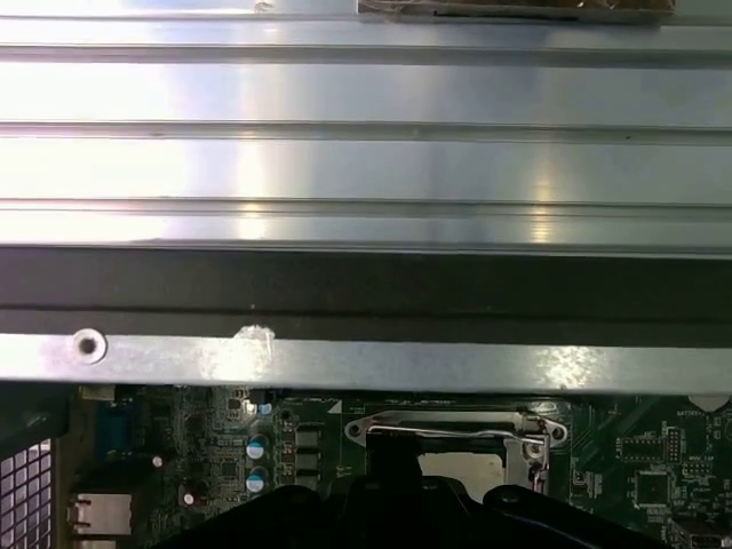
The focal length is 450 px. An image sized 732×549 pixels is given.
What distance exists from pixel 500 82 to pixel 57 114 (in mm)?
224

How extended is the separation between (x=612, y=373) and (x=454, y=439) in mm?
158

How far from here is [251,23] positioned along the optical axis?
230mm

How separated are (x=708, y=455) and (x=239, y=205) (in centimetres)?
25.8

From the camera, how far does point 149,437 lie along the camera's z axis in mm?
214

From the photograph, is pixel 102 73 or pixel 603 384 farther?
pixel 102 73

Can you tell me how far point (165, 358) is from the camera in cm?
6.3

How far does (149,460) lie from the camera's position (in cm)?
21.2

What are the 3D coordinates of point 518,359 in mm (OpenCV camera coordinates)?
(21, 11, 62)

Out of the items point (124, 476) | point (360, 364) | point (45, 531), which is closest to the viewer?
point (360, 364)

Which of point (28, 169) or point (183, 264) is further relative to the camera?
point (28, 169)

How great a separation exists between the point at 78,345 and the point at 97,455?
174mm

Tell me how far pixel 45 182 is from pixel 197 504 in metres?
0.176

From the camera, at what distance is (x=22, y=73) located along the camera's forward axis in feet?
0.729

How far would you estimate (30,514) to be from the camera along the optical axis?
0.166 meters

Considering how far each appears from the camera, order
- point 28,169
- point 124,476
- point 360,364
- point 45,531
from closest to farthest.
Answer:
point 360,364 → point 45,531 → point 124,476 → point 28,169

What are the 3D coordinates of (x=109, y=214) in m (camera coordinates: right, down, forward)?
(-0.130, -0.033, 0.227)

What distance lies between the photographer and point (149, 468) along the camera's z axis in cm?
20.7

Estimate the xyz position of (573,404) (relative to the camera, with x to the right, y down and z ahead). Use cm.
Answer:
(9.8, 5.9, 21.2)

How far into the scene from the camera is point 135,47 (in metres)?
0.226

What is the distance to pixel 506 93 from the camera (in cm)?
23.2

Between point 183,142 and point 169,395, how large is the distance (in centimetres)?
12.5

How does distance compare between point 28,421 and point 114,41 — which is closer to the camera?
point 28,421
